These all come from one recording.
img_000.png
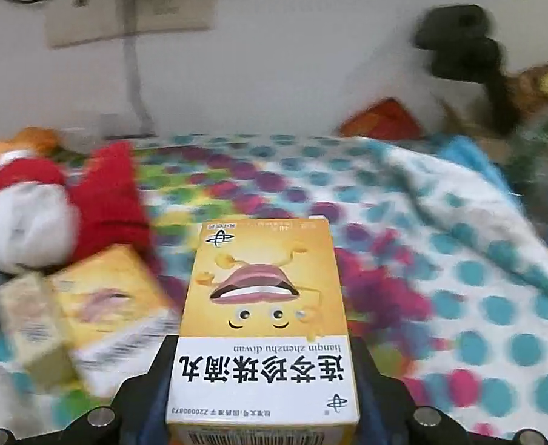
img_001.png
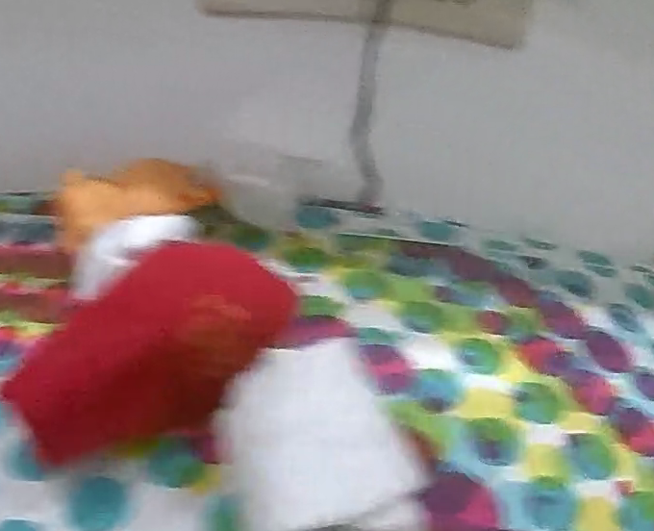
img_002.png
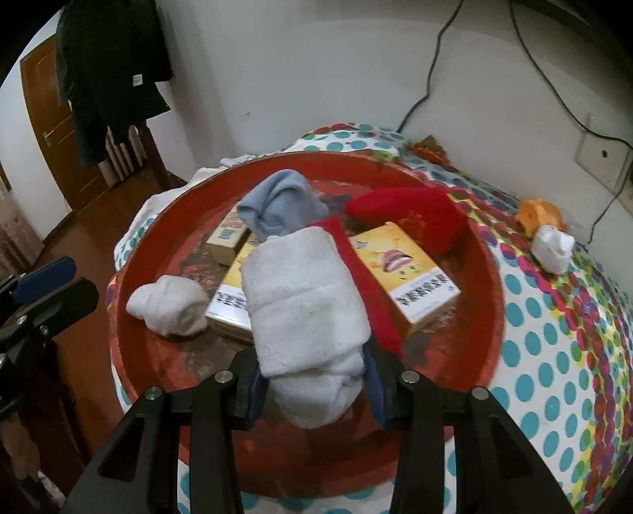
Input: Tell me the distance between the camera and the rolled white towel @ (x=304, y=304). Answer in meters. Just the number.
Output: 0.087
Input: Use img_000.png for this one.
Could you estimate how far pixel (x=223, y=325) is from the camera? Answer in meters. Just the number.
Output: 0.104
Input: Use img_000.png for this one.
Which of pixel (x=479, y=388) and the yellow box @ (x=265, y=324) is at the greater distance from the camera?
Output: pixel (x=479, y=388)
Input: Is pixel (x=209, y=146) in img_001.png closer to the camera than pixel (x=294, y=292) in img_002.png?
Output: Nope
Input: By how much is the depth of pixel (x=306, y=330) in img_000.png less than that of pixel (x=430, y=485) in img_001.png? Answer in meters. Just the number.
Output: 0.098
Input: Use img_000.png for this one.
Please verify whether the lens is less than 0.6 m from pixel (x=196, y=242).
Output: Yep
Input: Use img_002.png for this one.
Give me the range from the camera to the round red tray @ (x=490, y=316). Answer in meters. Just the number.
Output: 0.136
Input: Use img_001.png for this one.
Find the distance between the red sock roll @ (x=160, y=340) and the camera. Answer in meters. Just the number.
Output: 0.176
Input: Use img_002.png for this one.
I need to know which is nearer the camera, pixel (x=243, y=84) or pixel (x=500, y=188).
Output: pixel (x=500, y=188)
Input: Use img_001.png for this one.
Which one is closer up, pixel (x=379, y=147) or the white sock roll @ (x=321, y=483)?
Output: white sock roll @ (x=321, y=483)
